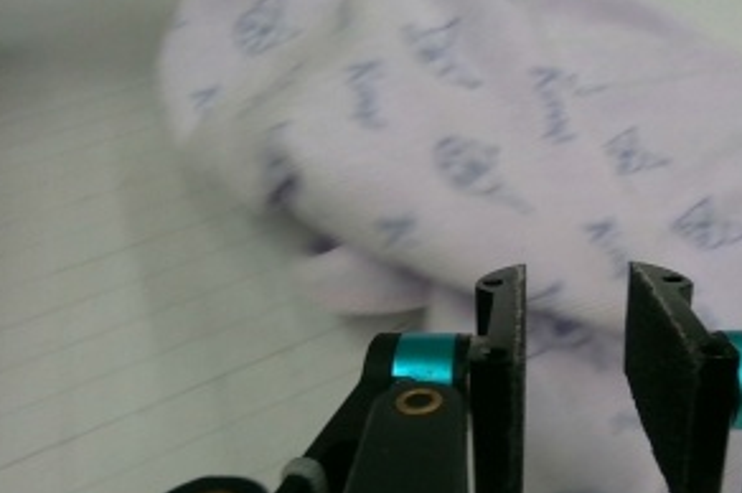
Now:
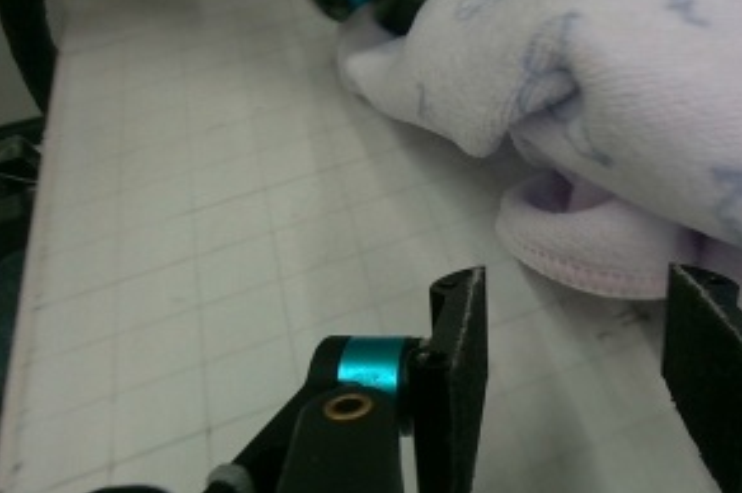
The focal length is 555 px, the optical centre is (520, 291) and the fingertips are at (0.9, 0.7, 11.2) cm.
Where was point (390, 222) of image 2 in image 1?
[224, 270]
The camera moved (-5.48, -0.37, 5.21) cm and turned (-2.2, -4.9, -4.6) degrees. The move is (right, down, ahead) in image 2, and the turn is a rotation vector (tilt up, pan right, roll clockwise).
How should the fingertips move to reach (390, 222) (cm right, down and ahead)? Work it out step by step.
Same point in image 1: (224, 270)
Lens distortion: small
With the camera's turn undone = (224, 270) rotated by (2.2, 4.9, 4.6) degrees = (285, 229)
Parallax in x = 285 − 390 = -105 px
Pixels from centre = 285 − 520 = -235 px
Depth = (focal length × move right − pixels from centre × move ahead) / parallax = (555 × (-5.48) − (-235) × 5.21) / (-105) = (-3041.4 − (-1224.35)) / (-105) = -1817.05 / (-105) = 17.3 cm
Right of the camera = (x − centre x) × depth / focal length = (390 − 520) × 17.3 / 555 = -4.1 cm
Down from the camera = (y − centre y) × depth / focal length = (222 − 291) × 17.3 / 555 = -2.2 cm
Offset = (right, down, depth) − fingertips = (-4.1, -2.2, 17.3) − (0.9, 0.7, 11.2) = (-5.0, -2.9, 6.1) cm
Between the fingers? no
